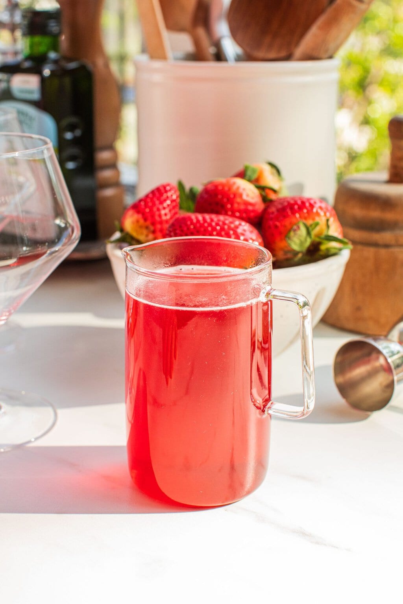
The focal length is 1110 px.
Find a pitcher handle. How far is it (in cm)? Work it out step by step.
Position in the image: (304, 357)
Endpoints: (296, 293), (298, 418)
Size in pixels = sqrt((298 - 296)^2 + (418 - 293)^2) = 125 px
Real size ≈ 6.6 cm
Depth = focal length * real size / size in pixels = 1110 * 6.6 / 125 = 58.6 cm
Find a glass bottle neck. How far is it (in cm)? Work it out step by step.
Position in the image: (39, 45)
Endpoints: (22, 47), (58, 43)
Size in pixels = sqrt((58 - 22)^2 + (47 - 43)^2) = 36 px
Real size ≈ 2.9 cm
Depth = focal length * real size / size in pixels = 1110 * 2.9 / 36 = 89.4 cm
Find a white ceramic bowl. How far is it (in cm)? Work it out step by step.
Position in the image: (282, 278)
Endpoints: (113, 274), (333, 296)
Size in pixels = sqrt((333 - 113)^2 + (296 - 274)^2) = 221 px
Real size ≈ 13.5 cm
Depth = focal length * real size / size in pixels = 1110 * 13.5 / 221 = 67.8 cm
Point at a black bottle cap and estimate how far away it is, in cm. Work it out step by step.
Position in the image: (41, 22)
Endpoints: (22, 22), (60, 22)
Size in pixels = 60 - 22 = 38 px
Real size ≈ 3.0 cm
Depth = focal length * real size / size in pixels = 1110 * 3.0 / 38 = 87.6 cm
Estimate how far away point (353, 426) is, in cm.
66.9
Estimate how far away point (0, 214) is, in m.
0.65
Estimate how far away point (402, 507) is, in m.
0.59
